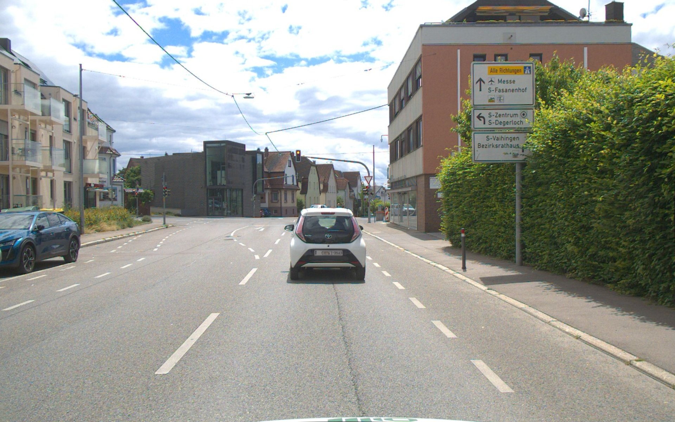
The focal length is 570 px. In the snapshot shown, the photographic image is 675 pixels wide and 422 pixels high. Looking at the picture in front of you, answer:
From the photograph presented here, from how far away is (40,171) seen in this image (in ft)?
109

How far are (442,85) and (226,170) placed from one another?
5079 centimetres

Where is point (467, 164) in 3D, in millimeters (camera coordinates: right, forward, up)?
(3695, 16819, 1228)

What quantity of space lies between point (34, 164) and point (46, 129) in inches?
180

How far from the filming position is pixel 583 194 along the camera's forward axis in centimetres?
993

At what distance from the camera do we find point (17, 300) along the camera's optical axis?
10.00 metres

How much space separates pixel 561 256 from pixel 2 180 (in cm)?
3212

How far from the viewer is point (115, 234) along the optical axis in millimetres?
30125

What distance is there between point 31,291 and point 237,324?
5.79 meters

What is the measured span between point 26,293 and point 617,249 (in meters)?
10.7

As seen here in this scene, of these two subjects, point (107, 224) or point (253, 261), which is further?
point (107, 224)

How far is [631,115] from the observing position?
830cm

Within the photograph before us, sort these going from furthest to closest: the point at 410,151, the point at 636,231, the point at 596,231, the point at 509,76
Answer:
the point at 410,151 → the point at 509,76 → the point at 596,231 → the point at 636,231

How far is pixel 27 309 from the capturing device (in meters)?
9.05

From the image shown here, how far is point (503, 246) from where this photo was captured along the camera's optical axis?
15.2 meters

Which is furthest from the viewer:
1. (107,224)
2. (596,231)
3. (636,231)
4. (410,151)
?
(410,151)

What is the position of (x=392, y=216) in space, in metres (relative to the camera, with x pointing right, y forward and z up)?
(4.06, 46.26, -0.69)

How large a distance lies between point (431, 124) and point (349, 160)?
2117cm

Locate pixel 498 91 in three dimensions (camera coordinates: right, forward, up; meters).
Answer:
(3.64, 13.31, 2.59)

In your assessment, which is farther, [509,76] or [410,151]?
[410,151]

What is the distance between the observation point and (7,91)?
31.3 m

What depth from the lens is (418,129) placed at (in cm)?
3245

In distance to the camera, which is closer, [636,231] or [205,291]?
[636,231]
